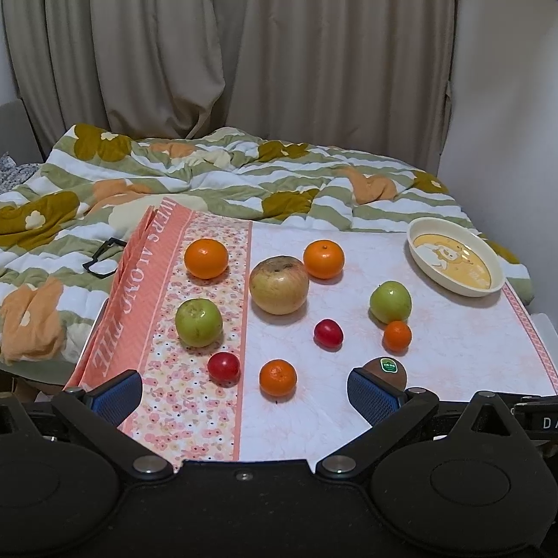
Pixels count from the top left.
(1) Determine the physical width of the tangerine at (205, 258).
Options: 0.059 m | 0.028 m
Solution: 0.059 m
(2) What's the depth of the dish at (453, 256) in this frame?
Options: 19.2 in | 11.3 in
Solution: 19.2 in
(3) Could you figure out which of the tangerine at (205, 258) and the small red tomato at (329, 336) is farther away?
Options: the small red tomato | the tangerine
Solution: the tangerine
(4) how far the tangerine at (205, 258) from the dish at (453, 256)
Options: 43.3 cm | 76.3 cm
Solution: 43.3 cm
